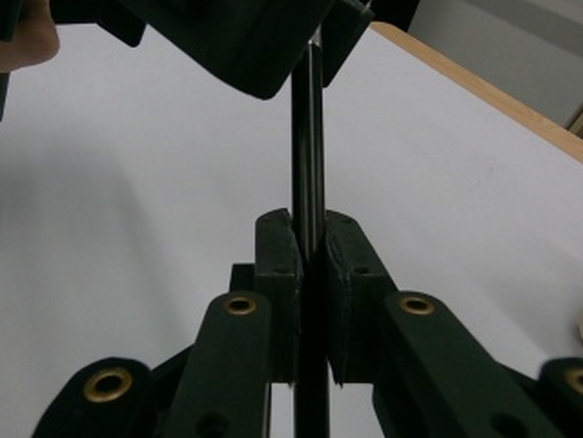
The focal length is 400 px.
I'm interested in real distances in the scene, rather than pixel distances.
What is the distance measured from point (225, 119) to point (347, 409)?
244 millimetres

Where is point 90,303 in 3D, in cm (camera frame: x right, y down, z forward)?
(-10.3, 4.3, 19.7)

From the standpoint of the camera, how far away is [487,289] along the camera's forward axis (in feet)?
0.82

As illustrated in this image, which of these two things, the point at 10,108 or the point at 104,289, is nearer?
the point at 104,289

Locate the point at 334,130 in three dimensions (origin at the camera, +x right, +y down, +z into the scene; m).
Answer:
(0.037, -0.078, 0.351)

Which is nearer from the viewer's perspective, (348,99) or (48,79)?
(48,79)

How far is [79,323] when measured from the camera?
188mm

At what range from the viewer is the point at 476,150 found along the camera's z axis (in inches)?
14.38

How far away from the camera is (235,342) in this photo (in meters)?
0.06

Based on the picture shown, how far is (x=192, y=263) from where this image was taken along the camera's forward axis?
0.740ft

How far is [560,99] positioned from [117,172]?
1.47m

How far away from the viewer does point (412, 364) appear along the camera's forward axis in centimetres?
6.0

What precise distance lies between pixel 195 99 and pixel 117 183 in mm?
125

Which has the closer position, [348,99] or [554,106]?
[348,99]

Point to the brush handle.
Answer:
(306, 137)

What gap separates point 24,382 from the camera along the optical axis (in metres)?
0.17

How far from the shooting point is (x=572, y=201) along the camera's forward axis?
0.33 meters

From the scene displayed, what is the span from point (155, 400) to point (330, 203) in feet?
0.76
